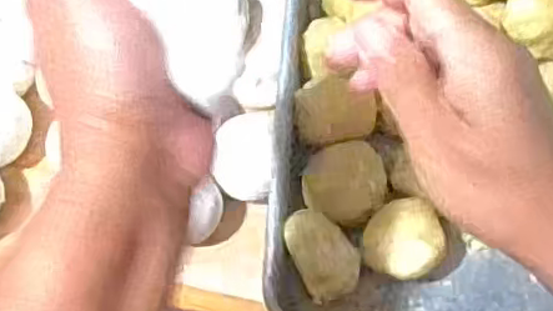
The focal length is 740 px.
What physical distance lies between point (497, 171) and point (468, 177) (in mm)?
11

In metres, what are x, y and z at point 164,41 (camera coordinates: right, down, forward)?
(-0.040, -0.040, 0.260)

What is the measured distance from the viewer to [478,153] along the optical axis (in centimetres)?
27.9

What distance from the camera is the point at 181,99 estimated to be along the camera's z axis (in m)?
0.27

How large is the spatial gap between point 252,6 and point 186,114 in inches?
11.29

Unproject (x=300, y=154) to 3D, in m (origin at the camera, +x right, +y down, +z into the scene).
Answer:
(0.015, -0.001, 0.465)

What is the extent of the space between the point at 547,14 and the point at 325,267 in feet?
0.70

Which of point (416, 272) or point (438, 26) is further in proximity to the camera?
point (416, 272)

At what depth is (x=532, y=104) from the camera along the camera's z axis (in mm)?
281

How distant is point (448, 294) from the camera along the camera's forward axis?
0.46 m

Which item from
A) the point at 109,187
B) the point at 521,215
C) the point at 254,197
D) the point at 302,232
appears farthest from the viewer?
the point at 254,197

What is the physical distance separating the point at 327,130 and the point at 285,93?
1.39 inches

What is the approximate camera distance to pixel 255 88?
1.660 feet

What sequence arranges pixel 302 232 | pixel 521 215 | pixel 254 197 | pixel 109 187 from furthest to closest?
pixel 254 197 > pixel 302 232 > pixel 521 215 > pixel 109 187

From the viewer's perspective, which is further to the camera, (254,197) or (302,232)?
(254,197)

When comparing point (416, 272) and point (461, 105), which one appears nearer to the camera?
point (461, 105)

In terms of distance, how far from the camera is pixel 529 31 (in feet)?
1.54

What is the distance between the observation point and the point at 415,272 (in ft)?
1.45

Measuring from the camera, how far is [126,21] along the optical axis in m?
0.25

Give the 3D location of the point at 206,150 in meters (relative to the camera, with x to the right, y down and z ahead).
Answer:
(-0.027, -0.002, 0.281)

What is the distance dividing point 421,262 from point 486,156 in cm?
17.7

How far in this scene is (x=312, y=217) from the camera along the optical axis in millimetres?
432

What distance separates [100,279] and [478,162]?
5.70 inches
